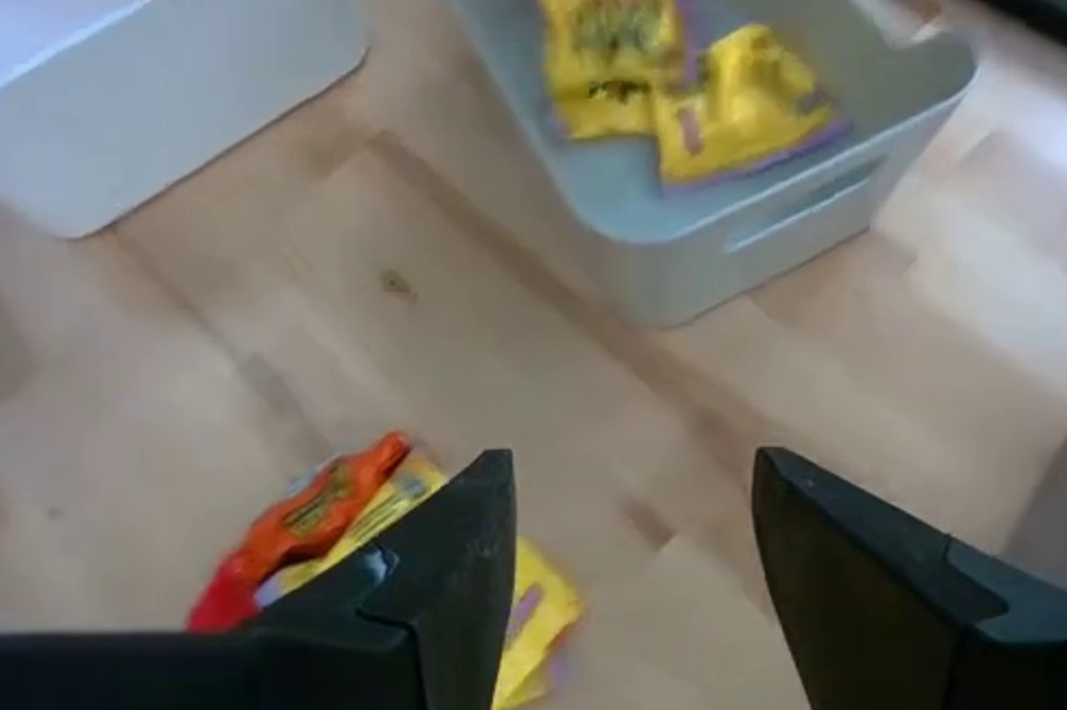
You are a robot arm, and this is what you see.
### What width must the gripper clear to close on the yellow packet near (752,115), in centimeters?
Approximately 5.2 centimeters

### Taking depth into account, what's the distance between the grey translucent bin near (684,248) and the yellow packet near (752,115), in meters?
Approximately 0.106 meters

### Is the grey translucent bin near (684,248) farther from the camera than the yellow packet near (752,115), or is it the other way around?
The yellow packet

